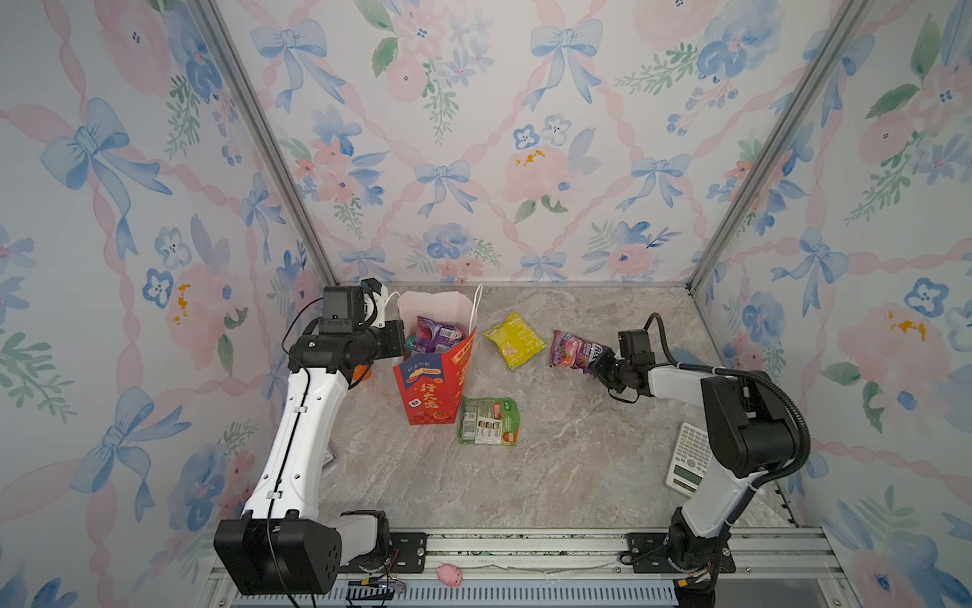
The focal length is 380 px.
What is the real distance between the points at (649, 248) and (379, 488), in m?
1.00
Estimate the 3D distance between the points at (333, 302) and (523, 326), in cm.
61.2
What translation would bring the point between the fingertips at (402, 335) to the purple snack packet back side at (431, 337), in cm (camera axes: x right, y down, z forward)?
4.6, 0.8, 8.5
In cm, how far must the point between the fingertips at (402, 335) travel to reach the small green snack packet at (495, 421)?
32.8
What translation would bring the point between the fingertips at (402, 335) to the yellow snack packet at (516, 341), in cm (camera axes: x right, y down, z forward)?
25.5, 2.7, 27.6
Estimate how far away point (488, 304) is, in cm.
118.8
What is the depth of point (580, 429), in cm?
92.3
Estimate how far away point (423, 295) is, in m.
0.84
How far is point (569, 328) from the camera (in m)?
1.13
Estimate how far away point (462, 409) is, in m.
0.94
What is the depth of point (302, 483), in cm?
41.2
